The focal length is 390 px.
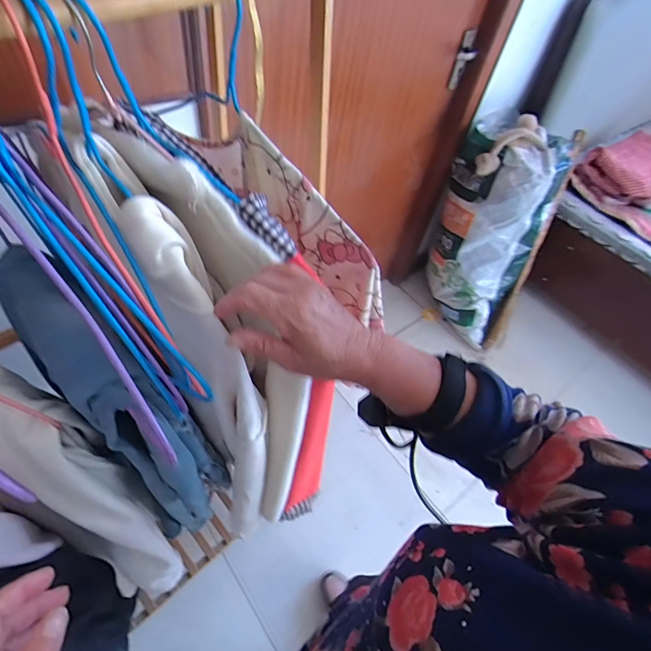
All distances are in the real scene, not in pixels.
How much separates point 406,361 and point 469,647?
0.176m

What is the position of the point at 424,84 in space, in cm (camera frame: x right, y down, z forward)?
(27.1, -65.6, 104.9)

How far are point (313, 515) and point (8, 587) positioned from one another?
104.5cm

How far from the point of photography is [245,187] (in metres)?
0.441

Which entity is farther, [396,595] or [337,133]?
[337,133]

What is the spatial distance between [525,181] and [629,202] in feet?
3.022

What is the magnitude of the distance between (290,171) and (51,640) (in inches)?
15.58

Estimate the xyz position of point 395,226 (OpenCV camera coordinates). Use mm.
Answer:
(272, -387, 1508)

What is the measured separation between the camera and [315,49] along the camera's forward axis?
1.357ft

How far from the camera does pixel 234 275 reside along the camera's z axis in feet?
1.194

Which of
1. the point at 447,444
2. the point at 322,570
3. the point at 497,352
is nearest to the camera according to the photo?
the point at 447,444

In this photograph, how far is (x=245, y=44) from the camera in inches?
20.11

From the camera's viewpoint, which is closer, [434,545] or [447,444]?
[434,545]

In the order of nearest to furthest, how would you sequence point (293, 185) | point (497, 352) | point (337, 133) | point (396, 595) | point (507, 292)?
1. point (396, 595)
2. point (293, 185)
3. point (337, 133)
4. point (507, 292)
5. point (497, 352)

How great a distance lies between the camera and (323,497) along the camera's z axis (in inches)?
47.10

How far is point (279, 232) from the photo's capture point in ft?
1.149

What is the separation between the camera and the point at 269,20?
70.2 centimetres

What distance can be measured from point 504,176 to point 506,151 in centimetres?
6.9

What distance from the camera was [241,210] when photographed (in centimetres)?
34.4

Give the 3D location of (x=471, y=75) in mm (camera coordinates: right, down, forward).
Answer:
(406, -697, 1076)

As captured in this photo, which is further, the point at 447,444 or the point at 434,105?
the point at 434,105

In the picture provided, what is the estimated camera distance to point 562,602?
0.202 m

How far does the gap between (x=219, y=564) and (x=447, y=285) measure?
1.239 m
